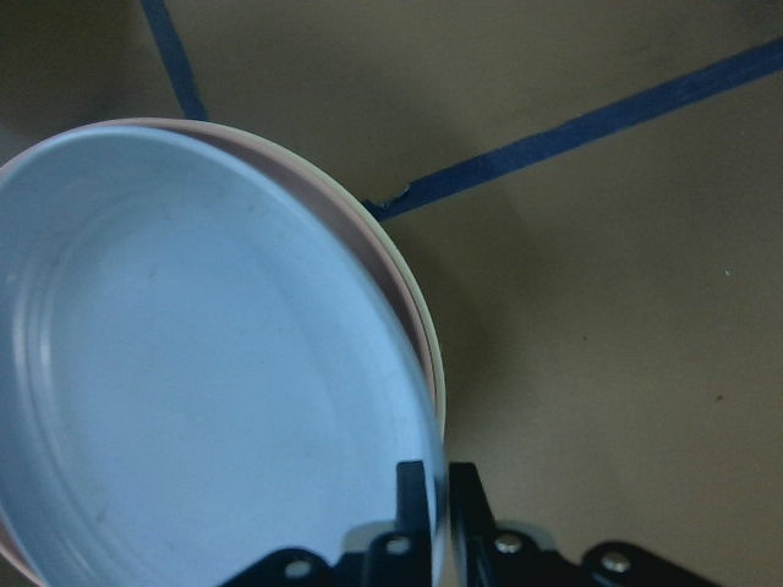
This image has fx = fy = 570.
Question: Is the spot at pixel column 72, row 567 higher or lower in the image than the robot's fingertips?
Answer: Lower

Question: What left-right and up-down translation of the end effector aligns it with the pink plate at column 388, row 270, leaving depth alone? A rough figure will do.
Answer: Left 1 cm, up 6 cm

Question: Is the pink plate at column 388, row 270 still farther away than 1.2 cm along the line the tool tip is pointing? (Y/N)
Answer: Y

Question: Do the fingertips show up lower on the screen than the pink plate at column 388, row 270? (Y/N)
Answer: Y

